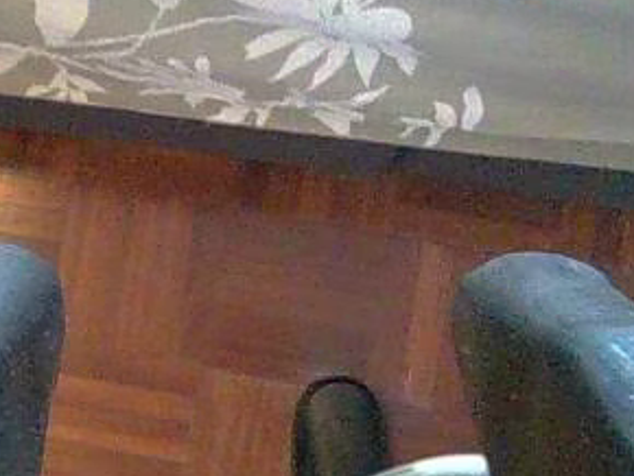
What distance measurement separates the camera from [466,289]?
4.25 inches

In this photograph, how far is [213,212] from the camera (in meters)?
0.709

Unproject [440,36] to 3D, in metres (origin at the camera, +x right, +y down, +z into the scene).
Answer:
(0.049, -0.083, 0.369)

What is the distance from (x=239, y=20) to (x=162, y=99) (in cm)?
10.0

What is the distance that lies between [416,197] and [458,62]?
1.103 ft

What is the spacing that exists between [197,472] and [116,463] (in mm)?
66

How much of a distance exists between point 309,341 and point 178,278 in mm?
117

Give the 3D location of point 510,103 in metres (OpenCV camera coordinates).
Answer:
(0.086, -0.061, 0.416)

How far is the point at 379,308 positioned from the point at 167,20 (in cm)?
38.2

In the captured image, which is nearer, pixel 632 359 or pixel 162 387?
pixel 632 359

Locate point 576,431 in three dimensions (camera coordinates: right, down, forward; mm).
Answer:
(22, 17, 79)

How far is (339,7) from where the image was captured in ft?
1.180

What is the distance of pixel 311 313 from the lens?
2.313 feet

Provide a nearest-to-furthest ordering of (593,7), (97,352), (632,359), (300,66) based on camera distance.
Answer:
(632,359) → (593,7) → (300,66) → (97,352)

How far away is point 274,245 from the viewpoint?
0.709m

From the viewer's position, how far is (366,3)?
1.161 feet

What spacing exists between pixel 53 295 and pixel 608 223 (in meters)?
0.684

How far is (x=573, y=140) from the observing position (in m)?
0.447

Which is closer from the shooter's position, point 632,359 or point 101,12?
point 632,359

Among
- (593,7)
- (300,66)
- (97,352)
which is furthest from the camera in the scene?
(97,352)

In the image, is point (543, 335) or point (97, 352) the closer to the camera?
point (543, 335)

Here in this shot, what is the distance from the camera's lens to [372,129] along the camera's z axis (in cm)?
46.4

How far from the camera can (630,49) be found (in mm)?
356
